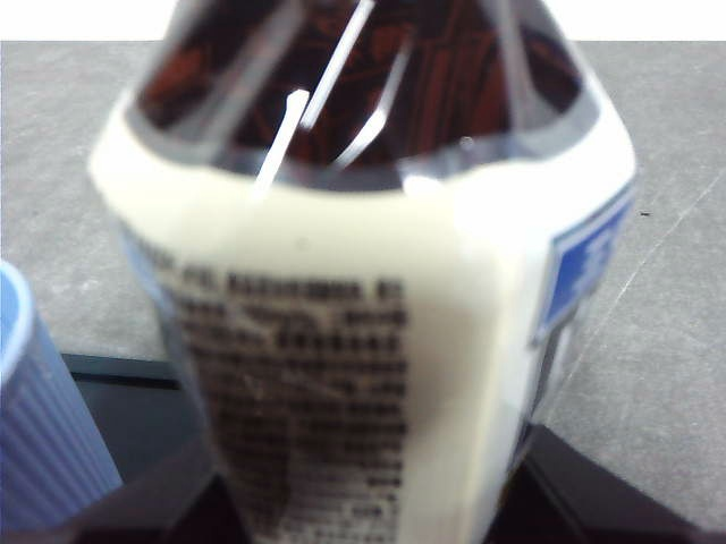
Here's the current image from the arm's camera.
> distance camera the label at pixel x=376, y=341
Report lengths in centimetres. Format: JSON
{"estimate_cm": 4.3}
> What is the distance between the camera and the surface at x=513, y=281, in centimetres? Format: JSON
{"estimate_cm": 21.1}
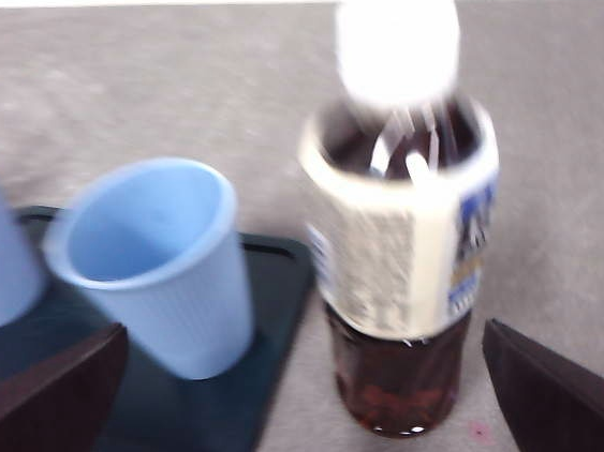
> distance camera the dark bottle at pixel x=403, y=256
Report lengths in centimetres. Format: JSON
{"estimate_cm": 15.6}
> What is the distance between the camera and the surface at x=491, y=327, in centimetres? Format: JSON
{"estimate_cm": 11.9}
